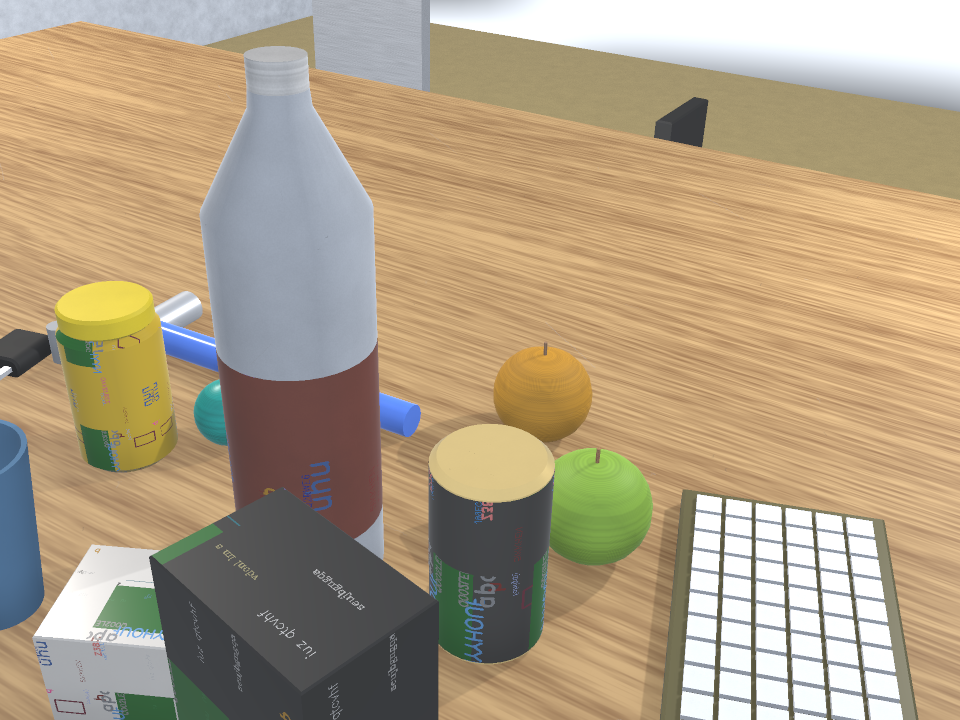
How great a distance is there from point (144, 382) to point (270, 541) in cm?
31.6

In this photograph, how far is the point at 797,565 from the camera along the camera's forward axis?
0.629 m

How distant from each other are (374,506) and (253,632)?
244 millimetres

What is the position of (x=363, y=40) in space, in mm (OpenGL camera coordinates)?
(-271, 744, -2411)

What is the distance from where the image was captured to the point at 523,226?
110.4 centimetres

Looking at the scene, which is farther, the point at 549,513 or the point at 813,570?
the point at 813,570

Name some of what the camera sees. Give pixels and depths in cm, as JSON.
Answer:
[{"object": "bottle", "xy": [295, 305], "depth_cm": 51.3}, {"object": "jar", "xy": [116, 375], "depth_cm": 67.3}]

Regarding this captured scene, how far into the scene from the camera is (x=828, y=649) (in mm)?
569

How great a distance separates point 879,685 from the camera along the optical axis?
54.7 centimetres

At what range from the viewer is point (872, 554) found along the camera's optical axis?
63.7 cm

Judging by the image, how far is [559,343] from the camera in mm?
889

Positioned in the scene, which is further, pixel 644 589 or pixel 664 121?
pixel 664 121

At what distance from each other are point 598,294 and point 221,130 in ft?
2.086

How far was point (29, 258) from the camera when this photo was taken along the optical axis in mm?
1009

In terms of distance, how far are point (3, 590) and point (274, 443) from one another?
17.7 centimetres

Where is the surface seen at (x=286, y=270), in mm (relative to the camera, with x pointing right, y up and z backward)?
(-94, 43, -502)

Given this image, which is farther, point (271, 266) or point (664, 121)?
point (664, 121)

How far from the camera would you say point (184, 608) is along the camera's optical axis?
39.4 cm
